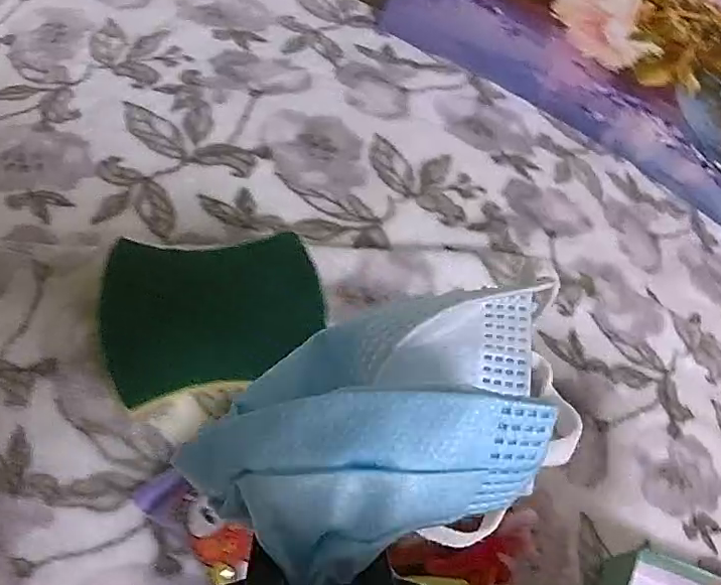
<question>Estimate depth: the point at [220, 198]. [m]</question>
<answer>0.338</answer>
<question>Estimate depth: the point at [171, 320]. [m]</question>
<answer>0.252</answer>
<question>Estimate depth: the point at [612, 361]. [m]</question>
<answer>0.357</answer>
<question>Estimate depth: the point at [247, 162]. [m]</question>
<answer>0.357</answer>
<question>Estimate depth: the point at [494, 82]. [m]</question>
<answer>0.474</answer>
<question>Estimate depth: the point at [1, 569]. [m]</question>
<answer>0.205</answer>
